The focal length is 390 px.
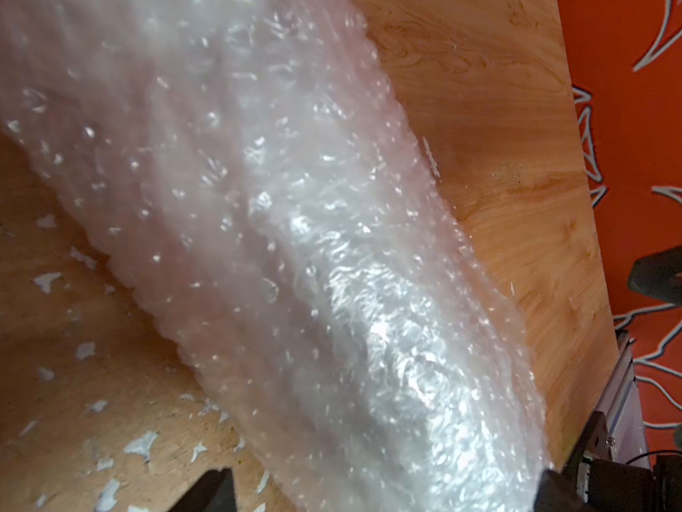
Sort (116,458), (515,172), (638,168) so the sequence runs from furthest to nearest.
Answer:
(638,168), (515,172), (116,458)

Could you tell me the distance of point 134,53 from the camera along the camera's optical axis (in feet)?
0.322

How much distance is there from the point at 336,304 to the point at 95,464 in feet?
0.299

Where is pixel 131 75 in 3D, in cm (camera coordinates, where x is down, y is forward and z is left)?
(-4.0, 10.1, 4.9)

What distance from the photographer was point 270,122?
102 millimetres

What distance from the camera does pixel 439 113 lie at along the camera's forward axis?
0.930ft

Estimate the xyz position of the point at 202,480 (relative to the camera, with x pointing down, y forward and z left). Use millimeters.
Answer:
(47, 90, 30)

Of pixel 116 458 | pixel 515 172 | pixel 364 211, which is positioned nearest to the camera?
pixel 364 211

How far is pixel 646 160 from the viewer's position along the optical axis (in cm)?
52.6

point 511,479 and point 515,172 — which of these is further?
point 515,172

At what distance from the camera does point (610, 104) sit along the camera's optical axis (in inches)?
21.51

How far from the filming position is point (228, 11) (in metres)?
0.096

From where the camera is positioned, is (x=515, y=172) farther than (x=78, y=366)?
Yes

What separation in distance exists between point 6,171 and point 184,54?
7.0 centimetres

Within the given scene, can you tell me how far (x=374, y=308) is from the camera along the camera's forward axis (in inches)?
4.52

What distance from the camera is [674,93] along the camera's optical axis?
48.8 centimetres

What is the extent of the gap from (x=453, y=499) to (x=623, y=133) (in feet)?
2.027

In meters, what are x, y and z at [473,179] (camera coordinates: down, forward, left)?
(-0.057, 0.305, -0.108)

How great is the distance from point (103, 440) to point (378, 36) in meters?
0.238

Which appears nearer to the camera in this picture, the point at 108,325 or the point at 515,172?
the point at 108,325

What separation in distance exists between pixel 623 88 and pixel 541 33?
193 millimetres

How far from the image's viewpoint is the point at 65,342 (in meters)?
0.130

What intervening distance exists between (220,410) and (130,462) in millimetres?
32
